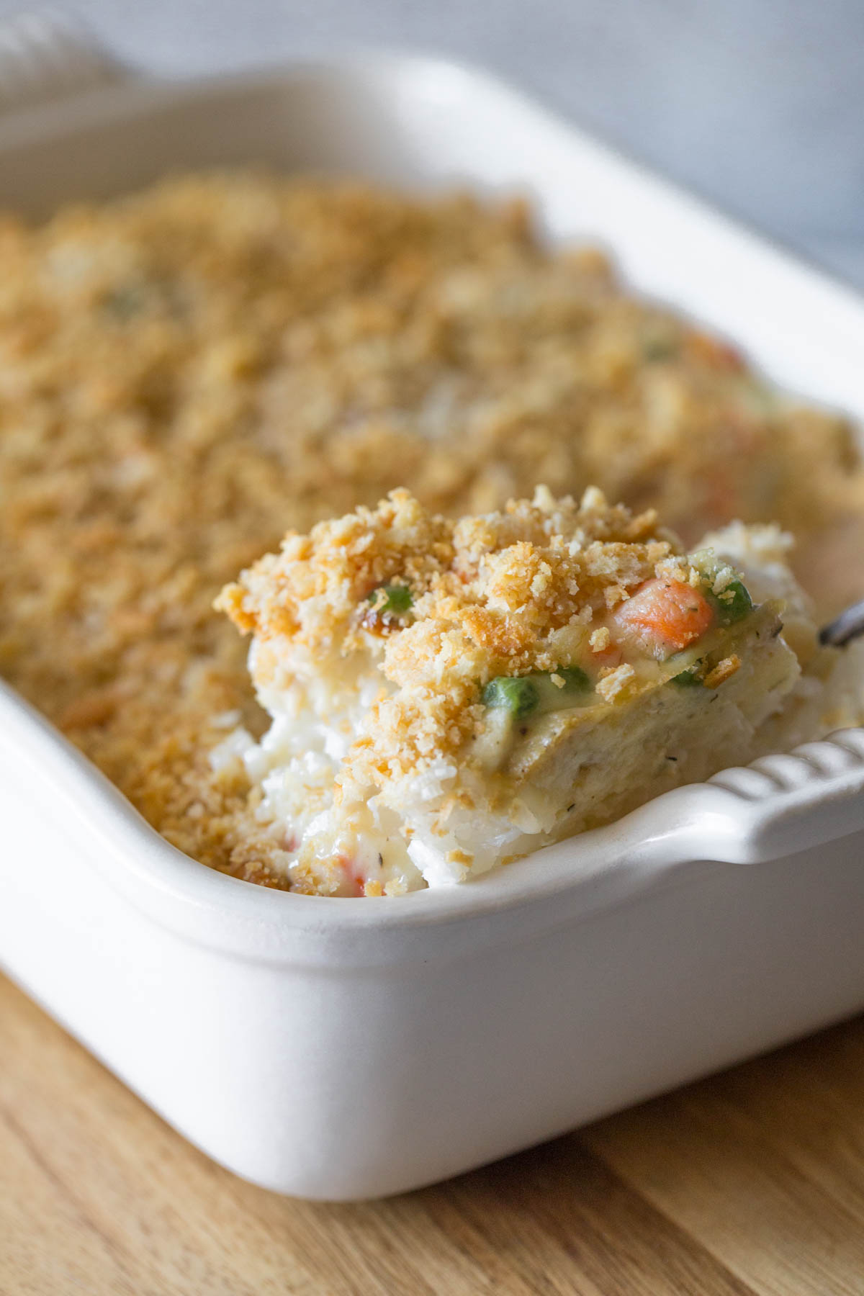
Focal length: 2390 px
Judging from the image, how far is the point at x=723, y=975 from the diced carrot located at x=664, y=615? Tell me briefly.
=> About 5.7 cm apart.
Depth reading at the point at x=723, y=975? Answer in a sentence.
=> The point at x=723, y=975 sits about 36.5 cm away.
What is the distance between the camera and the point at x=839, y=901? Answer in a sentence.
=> The camera is 36.8 cm from the point at x=839, y=901.
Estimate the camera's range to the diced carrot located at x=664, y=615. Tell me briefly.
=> Estimated at 35.0 cm.
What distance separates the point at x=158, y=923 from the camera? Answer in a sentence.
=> The point at x=158, y=923 sits about 34.3 cm away.
